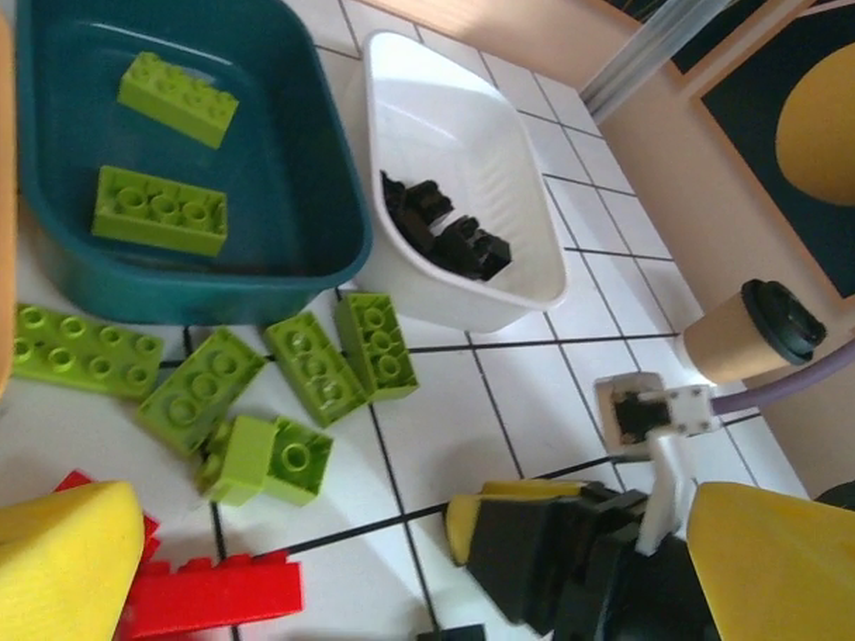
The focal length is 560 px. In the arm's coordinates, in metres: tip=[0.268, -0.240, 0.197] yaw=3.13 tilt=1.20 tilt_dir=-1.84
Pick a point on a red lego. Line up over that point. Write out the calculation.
Red lego: pixel (218, 591)
Going straight down, the gripper lands at: (168, 625)
Gap right in the image ≈ 0.016 m
Gap up in the image ≈ 0.013 m
Image right, in the arm's axes = (cos(yaw), sin(yaw)) = (cos(3.13), sin(3.13)) = (-1.000, 0.012)
Image up, in the arm's axes = (-sin(yaw), cos(yaw)) = (-0.012, -1.000)
Move = gap right × image right + gap up × image up = 0.016 × (-1.000, 0.012) + 0.013 × (-0.012, -1.000) = (-0.016, -0.013) m
Target = tip + move = (0.268, -0.240) + (-0.016, -0.013) = (0.252, -0.253) m
Distance to move = √((-0.016)² + (-0.013)²) = 0.021 m
Lined up before the move (within 0.02 m)? 0.021 ≥ 0.02, so no
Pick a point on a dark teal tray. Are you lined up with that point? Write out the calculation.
Dark teal tray: pixel (303, 135)
Going straight down, the gripper lands at: (168, 625)
Gap right in the image ≈ 0.011 m
Gap up in the image ≈ 0.283 m
Image right, in the arm's axes = (cos(yaw), sin(yaw)) = (cos(3.13), sin(3.13)) = (-1.000, 0.012)
Image up, in the arm's axes = (-sin(yaw), cos(yaw)) = (-0.012, -1.000)
Move = gap right × image right + gap up × image up = 0.011 × (-1.000, 0.012) + 0.283 × (-0.012, -1.000) = (-0.014, -0.283) m
Target = tip + move = (0.268, -0.240) + (-0.014, -0.283) = (0.254, -0.523) m
Distance to move = √((-0.014)² + (-0.283)²) = 0.283 m
Lined up (within 0.02 m)? 0.283 ≥ 0.02, so no
